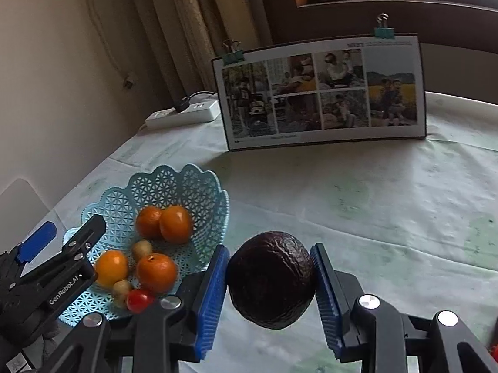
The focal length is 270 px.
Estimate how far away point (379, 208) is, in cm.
25.2
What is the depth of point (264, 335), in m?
0.18
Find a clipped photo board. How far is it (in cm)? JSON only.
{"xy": [343, 89], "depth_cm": 32.8}
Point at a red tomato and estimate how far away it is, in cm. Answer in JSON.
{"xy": [140, 299], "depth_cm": 20.1}
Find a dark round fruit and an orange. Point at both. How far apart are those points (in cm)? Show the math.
Dark round fruit: pixel (270, 274), depth ≈ 10.1 cm
Orange: pixel (176, 221), depth ≈ 26.0 cm
Gap in the image plane ≈ 9.6 cm
Depth gap = 26.0 − 10.1 = 15.9 cm
Straight-line distance = √(gap in the image plane² + depth gap²) = √(9.6² + 15.9²) = 18.6 cm
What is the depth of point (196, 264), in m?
0.25
